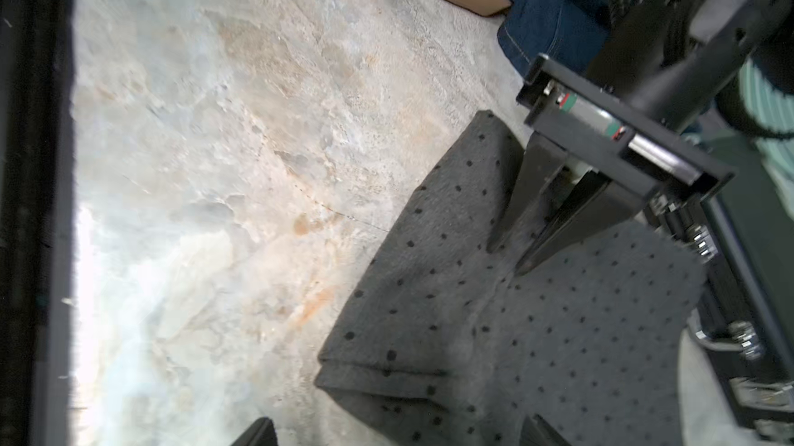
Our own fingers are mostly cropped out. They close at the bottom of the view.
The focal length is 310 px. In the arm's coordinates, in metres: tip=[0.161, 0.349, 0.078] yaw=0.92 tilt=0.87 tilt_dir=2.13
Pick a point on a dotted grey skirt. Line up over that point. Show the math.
Dotted grey skirt: pixel (560, 345)
Going straight down, the gripper lands at: (337, 411)
Error right in the image ≈ 0.155 m
Error up in the image ≈ 0.035 m
Image right, in the arm's axes = (cos(yaw), sin(yaw)) = (cos(0.92), sin(0.92)) = (0.606, 0.796)
Image up, in the arm's axes = (-sin(yaw), cos(yaw)) = (-0.796, 0.606)
Move = error right · image right + error up · image up = 0.155 · (0.606, 0.796) + 0.035 · (-0.796, 0.606) = (0.066, 0.145) m
Target = tip + move = (0.161, 0.349) + (0.066, 0.145) = (0.227, 0.494) m
Length of the move = √(0.066² + 0.145²) = 0.159 m
Lined up before the move (within 0.02 m)? 0.159 ≥ 0.02, so no
